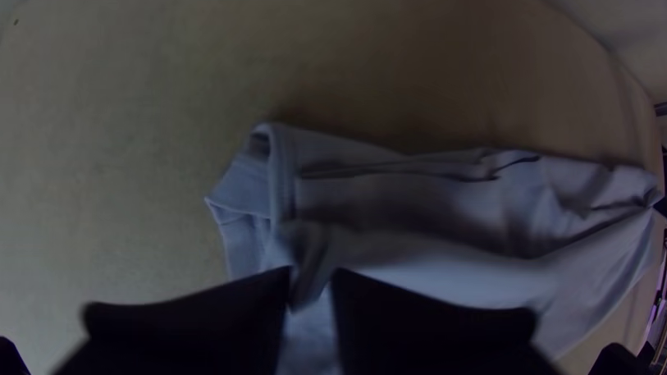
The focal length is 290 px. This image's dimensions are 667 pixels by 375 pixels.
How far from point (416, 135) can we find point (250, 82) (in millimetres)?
105

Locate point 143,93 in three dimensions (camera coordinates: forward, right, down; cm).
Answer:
(14.1, -11.7, -6.1)

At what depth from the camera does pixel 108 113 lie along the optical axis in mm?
135

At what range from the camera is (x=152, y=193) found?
13.9cm

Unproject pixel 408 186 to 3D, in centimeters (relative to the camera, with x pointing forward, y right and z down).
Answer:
(14.2, 3.9, -0.1)

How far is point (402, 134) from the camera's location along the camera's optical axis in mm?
168

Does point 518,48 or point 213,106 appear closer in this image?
point 213,106

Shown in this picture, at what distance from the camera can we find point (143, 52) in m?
0.142

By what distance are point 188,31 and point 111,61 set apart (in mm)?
61

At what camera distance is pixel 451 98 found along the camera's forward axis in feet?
0.584

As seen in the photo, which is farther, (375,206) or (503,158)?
(503,158)

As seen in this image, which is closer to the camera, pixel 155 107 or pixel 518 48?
pixel 155 107

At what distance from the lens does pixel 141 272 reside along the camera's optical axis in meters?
0.133

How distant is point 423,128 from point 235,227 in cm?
12.5

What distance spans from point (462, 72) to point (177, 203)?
8.26 inches

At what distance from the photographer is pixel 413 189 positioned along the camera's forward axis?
143mm

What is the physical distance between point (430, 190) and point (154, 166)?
0.155 metres

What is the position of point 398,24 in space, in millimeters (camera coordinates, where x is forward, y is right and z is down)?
(177, 49, -118)

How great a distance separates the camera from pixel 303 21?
164 mm

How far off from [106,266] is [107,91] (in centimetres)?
11.5

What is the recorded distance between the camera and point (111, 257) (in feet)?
0.426
